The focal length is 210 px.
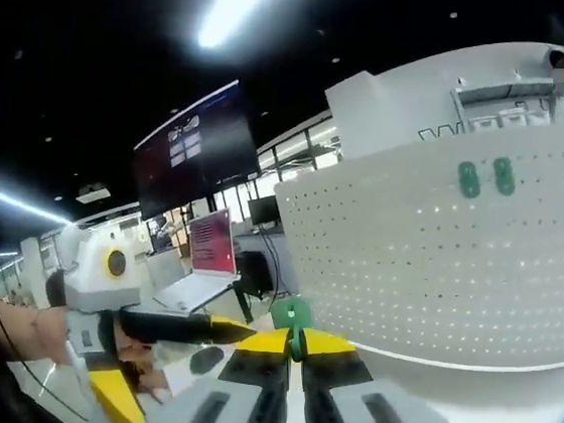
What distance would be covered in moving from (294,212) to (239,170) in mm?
284

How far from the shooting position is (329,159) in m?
3.839

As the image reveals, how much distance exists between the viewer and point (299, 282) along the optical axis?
1.559 feet

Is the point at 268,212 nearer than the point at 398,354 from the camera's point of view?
No

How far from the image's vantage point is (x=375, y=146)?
2.490 meters

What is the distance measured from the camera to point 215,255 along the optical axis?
0.780 metres

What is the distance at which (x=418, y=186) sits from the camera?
0.238 meters

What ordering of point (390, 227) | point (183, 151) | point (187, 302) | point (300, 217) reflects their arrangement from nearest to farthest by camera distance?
point (390, 227) < point (300, 217) < point (187, 302) < point (183, 151)

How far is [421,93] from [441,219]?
274.4cm

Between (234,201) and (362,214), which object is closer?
(362,214)

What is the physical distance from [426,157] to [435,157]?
0.013 m

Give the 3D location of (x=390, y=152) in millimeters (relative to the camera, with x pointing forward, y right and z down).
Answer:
(259, 147, -84)

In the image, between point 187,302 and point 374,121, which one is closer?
point 187,302

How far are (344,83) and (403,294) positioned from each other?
309.4 cm

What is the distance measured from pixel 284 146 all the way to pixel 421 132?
10.078ft

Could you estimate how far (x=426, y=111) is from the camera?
1961mm

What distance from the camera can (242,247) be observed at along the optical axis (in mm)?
2979

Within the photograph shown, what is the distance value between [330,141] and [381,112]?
4.725 ft

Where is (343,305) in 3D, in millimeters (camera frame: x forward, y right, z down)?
(381, 123, 186)

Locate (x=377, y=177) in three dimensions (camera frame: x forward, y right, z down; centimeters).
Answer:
(28.5, 13.7, -5.1)

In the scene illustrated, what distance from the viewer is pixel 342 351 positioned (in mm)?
71

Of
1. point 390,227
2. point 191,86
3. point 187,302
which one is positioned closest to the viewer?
point 390,227

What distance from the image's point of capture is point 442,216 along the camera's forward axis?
0.218 metres
